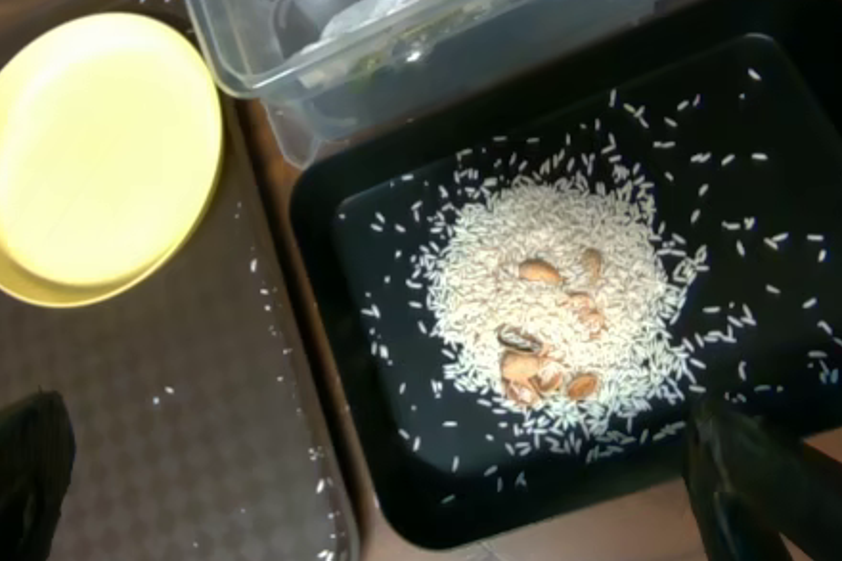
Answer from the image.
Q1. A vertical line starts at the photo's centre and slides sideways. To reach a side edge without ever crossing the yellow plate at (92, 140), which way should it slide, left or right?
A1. right

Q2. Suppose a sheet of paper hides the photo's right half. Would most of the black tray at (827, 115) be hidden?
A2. yes

